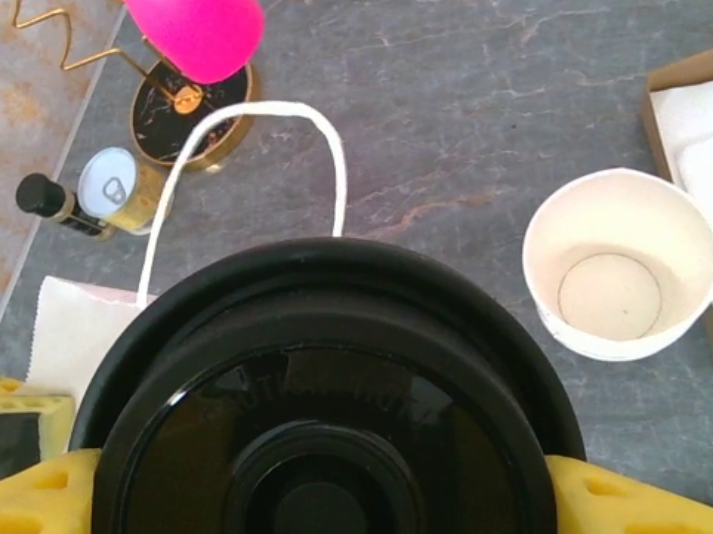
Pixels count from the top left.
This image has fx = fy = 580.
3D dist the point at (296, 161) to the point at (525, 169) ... 220 mm
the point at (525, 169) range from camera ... 496 mm
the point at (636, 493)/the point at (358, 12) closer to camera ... the point at (636, 493)
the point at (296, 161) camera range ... 577 mm
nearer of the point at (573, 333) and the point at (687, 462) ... the point at (573, 333)
